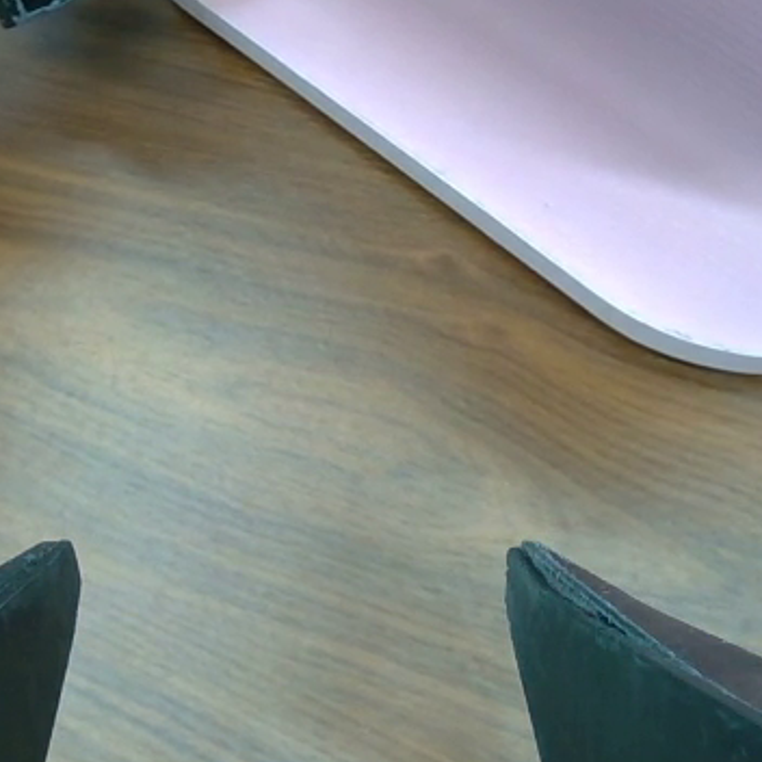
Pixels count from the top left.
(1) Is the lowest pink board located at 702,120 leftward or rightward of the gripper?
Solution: Right
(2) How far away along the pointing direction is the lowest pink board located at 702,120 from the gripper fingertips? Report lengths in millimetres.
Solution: 193 millimetres
